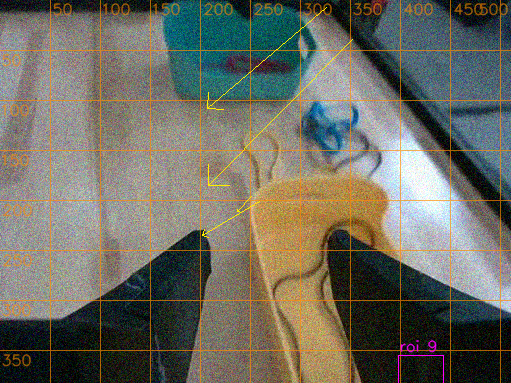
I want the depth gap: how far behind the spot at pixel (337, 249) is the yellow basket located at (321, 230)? 185 millimetres.
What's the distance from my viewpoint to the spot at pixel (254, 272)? 246 millimetres.
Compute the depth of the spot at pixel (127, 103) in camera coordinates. 346 millimetres.
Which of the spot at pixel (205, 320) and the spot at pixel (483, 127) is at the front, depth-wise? The spot at pixel (205, 320).
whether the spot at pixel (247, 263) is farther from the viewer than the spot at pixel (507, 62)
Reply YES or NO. NO.
